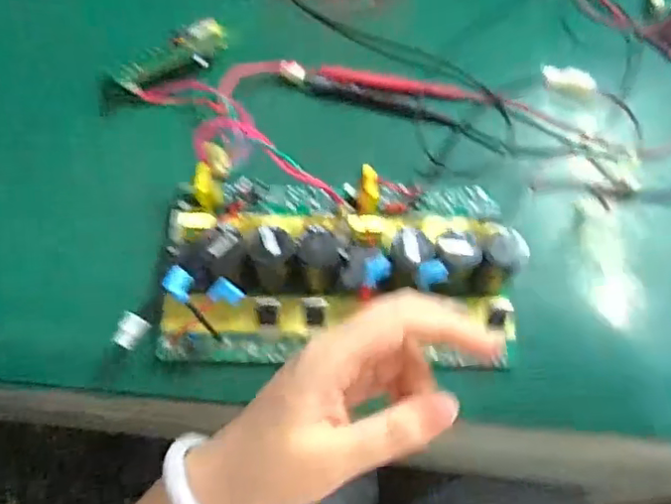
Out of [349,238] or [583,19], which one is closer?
[349,238]

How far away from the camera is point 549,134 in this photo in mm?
491

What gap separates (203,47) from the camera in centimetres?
49.9

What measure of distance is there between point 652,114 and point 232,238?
0.380 metres

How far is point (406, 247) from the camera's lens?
38.4 cm

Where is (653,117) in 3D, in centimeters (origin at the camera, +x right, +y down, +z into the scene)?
(27.5, -11.6, 51.1)

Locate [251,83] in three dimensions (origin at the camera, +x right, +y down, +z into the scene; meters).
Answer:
(-0.071, -0.143, 0.503)

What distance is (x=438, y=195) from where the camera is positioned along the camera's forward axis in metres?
0.457

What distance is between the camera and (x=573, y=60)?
538 mm

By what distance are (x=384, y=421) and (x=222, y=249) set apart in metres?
0.173

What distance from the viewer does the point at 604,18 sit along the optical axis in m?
0.526

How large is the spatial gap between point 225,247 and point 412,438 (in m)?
0.184

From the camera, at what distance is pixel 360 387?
0.303 m

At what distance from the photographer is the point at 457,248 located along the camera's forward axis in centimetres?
38.0

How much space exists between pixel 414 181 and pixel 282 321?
0.499ft

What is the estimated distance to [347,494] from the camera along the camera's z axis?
21.90 inches

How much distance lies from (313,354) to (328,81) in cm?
30.0

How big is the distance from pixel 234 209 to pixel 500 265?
0.194 metres

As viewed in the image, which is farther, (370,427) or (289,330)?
(289,330)

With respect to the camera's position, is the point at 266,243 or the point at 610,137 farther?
the point at 610,137

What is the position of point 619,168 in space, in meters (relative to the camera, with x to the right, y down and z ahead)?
(0.230, -0.068, 0.478)

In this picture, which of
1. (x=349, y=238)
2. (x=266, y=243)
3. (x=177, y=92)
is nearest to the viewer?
(x=266, y=243)

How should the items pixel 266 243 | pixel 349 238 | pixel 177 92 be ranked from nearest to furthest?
pixel 266 243 < pixel 349 238 < pixel 177 92
